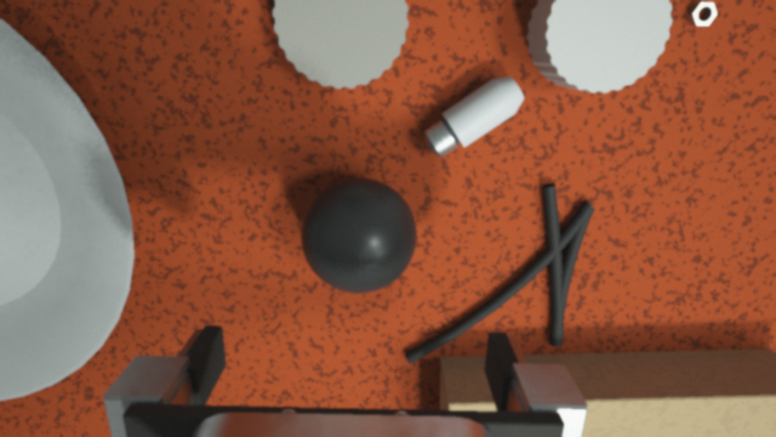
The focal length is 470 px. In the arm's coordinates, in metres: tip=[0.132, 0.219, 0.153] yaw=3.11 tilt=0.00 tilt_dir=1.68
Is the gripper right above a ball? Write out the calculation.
Ball: at (358, 236)
Where the gripper would land: (364, 270)
Offset right in the image ≈ 0.000 m
Offset up in the image ≈ 0.042 m
Image right, in the arm's axes = (cos(yaw), sin(yaw)) = (cos(3.11), sin(3.11)) = (-1.000, 0.032)
Image up, in the arm's axes = (-sin(yaw), cos(yaw)) = (-0.032, -1.000)
Move = offset right × image right + offset up × image up = 0.000 × (-1.000, 0.032) + 0.042 × (-0.032, -1.000) = (-0.001, -0.042) m
Target = tip + move = (0.132, 0.219) + (-0.001, -0.042) = (0.131, 0.177) m
Distance to move = √((-0.001)² + (-0.042)²) = 0.042 m
Lined up (within 0.02 m)? 0.042 ≥ 0.02, so no
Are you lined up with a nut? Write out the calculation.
Nut: at (708, 13)
Where the gripper would land: (364, 270)
Offset right in the image ≈ 0.162 m
Offset up in the image ≈ 0.137 m
Image right, in the arm's axes = (cos(yaw), sin(yaw)) = (cos(3.11), sin(3.11)) = (-1.000, 0.032)
Image up, in the arm's axes = (-sin(yaw), cos(yaw)) = (-0.032, -1.000)
Move = offset right × image right + offset up × image up = 0.162 × (-1.000, 0.032) + 0.137 × (-0.032, -1.000) = (-0.166, -0.132) m
Target = tip + move = (0.132, 0.219) + (-0.166, -0.132) = (-0.034, 0.087) m
Distance to move = √((-0.166)² + (-0.132)²) = 0.212 m
Lined up (within 0.02 m)? 0.212 ≥ 0.02, so no
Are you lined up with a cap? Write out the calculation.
Cap: at (341, 38)
Where the gripper would land: (364, 270)
Offset right in the image ≈ -0.010 m
Offset up in the image ≈ 0.122 m
Image right, in the arm's axes = (cos(yaw), sin(yaw)) = (cos(3.11), sin(3.11)) = (-1.000, 0.032)
Image up, in the arm's axes = (-sin(yaw), cos(yaw)) = (-0.032, -1.000)
Move = offset right × image right + offset up × image up = -0.010 × (-1.000, 0.032) + 0.122 × (-0.032, -1.000) = (0.006, -0.122) m
Target = tip + move = (0.132, 0.219) + (0.006, -0.122) = (0.138, 0.097) m
Distance to move = √(0.006² + (-0.122)²) = 0.122 m
Lined up (within 0.02 m)? 0.122 ≥ 0.02, so no
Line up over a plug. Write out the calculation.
Plug: at (474, 115)
Where the gripper would land: (364, 270)
Offset right in the image ≈ 0.052 m
Offset up in the image ≈ 0.090 m
Image right, in the arm's axes = (cos(yaw), sin(yaw)) = (cos(3.11), sin(3.11)) = (-1.000, 0.032)
Image up, in the arm's axes = (-sin(yaw), cos(yaw)) = (-0.032, -1.000)
Move = offset right × image right + offset up × image up = 0.052 × (-1.000, 0.032) + 0.090 × (-0.032, -1.000) = (-0.055, -0.088) m
Target = tip + move = (0.132, 0.219) + (-0.055, -0.088) = (0.077, 0.131) m
Distance to move = √((-0.055)² + (-0.088)²) = 0.104 m
Lined up before moving (within 0.02 m)? 0.104 ≥ 0.02, so no
